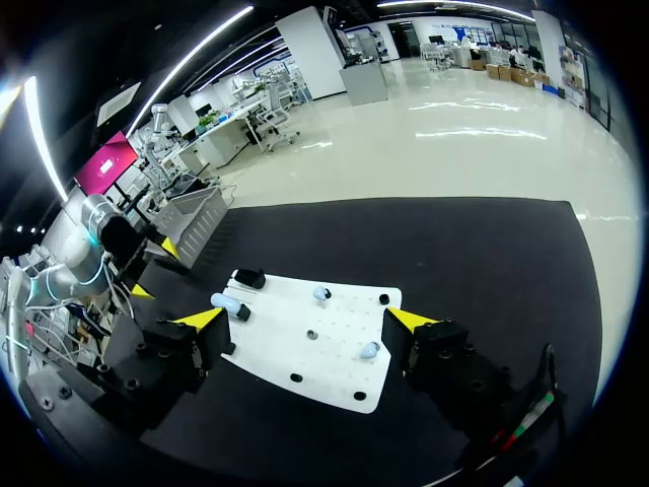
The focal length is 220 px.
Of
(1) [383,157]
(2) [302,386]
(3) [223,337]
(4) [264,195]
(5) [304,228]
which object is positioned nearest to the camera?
(3) [223,337]

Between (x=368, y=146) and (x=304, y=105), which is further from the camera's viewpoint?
(x=304, y=105)

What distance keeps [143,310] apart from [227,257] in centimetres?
33.7

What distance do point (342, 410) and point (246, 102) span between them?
4.95 meters

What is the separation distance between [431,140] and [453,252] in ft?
6.66

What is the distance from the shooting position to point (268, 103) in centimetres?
296.1

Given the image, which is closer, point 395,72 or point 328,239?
point 328,239

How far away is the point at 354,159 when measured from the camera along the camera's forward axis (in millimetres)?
2015

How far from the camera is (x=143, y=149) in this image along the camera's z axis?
1955 mm

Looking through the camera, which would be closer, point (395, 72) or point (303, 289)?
point (303, 289)

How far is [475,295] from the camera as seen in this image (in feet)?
0.67

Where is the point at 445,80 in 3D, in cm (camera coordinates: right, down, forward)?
(279.6, -327.6, 293.2)

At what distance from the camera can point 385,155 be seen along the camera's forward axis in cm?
184.7

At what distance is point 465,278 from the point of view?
0.22 meters

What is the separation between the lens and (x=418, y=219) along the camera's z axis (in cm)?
31.5

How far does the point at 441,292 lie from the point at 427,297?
0.02 meters

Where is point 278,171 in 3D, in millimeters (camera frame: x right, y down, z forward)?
(-409, -781, 2490)

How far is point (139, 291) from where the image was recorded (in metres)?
0.26

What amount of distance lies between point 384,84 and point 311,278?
13.358 ft

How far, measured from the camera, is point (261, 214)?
1.628 ft

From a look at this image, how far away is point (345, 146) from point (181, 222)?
2.06m

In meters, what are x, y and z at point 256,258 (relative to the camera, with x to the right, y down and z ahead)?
(-0.107, 0.041, 0.400)

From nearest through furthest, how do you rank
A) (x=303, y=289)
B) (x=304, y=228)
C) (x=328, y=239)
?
1. (x=303, y=289)
2. (x=328, y=239)
3. (x=304, y=228)
